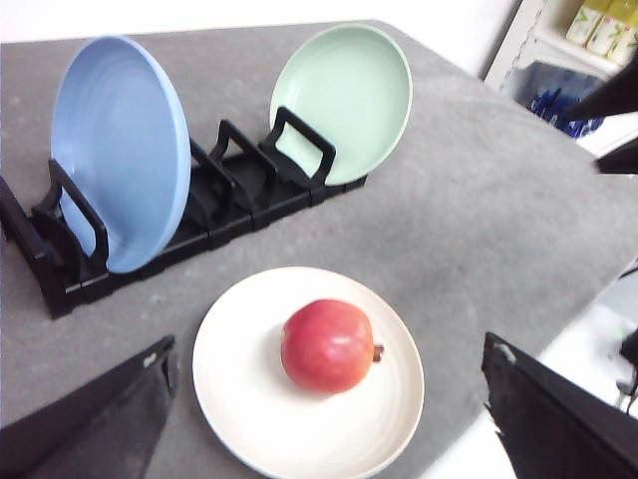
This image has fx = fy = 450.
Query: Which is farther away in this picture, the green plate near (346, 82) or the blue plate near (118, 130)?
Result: green plate
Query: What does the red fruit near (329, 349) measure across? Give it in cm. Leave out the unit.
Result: 7.9
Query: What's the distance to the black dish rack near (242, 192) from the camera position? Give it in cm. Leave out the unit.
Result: 52.3
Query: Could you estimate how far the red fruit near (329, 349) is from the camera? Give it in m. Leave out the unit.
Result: 0.358
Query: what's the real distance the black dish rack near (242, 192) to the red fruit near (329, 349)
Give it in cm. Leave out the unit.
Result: 24.0
